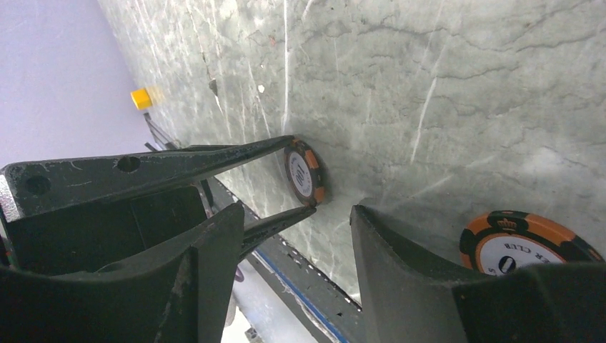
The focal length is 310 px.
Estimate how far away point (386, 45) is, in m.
0.098
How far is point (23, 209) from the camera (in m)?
0.117
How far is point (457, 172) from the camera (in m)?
0.096
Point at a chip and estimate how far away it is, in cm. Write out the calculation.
Pixel: (512, 239)
Edges: (460, 248), (573, 232)
Apparent span = √((573 − 460)² + (248 − 232)²) = 114 px
Real span ≈ 3.3 cm
Depth = focal length × real span / apparent span = 310 × 3.3 / 114 = 9.0 cm
